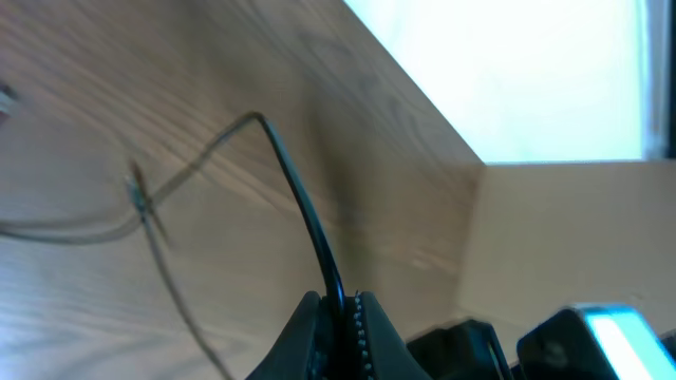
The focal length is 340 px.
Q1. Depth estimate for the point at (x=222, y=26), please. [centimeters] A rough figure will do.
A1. I'd estimate 40cm.

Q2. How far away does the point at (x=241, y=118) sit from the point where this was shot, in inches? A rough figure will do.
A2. I'd say 17in.

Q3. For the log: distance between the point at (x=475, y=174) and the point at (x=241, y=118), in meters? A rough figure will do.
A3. approx 0.74m

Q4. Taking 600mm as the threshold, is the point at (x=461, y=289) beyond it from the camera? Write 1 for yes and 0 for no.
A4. 1

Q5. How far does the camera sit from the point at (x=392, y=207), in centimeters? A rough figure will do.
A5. 68cm from the camera.

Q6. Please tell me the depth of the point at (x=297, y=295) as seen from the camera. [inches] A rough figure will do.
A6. Its depth is about 20in.

